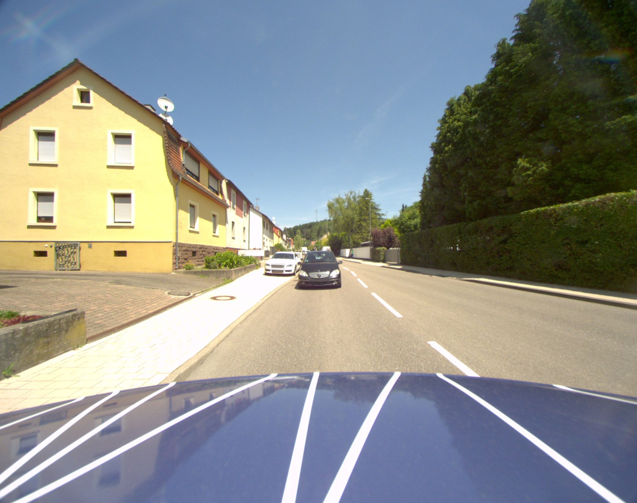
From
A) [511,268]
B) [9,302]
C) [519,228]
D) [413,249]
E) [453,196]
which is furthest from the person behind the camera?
[413,249]

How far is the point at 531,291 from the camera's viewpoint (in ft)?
26.1

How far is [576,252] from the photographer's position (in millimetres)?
7881

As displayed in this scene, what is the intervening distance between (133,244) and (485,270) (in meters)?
17.2

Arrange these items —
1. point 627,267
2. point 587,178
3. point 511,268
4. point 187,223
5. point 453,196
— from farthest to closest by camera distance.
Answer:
point 453,196 > point 187,223 > point 511,268 > point 587,178 > point 627,267

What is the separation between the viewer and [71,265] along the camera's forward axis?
433 inches

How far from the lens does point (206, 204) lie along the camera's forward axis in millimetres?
15641

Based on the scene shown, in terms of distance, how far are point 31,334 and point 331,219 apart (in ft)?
169

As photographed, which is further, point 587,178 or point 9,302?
point 587,178

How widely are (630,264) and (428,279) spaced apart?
6.72 m

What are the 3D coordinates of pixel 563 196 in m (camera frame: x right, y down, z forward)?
(9.24, -2.06, 9.11)

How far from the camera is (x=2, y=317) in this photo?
174 inches

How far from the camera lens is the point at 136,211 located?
11298mm

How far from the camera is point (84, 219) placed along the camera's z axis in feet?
36.4

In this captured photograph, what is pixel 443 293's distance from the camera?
885 centimetres

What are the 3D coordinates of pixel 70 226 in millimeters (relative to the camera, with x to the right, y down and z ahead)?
(-11531, -1147, 11067)

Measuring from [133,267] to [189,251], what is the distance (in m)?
2.64

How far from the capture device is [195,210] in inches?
560

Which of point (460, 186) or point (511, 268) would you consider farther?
point (460, 186)

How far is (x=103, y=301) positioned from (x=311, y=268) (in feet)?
21.5

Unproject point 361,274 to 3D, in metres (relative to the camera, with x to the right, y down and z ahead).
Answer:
(2.86, 1.52, 15.91)

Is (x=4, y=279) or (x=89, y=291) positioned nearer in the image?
(x=89, y=291)

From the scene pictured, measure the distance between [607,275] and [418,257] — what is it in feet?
37.6
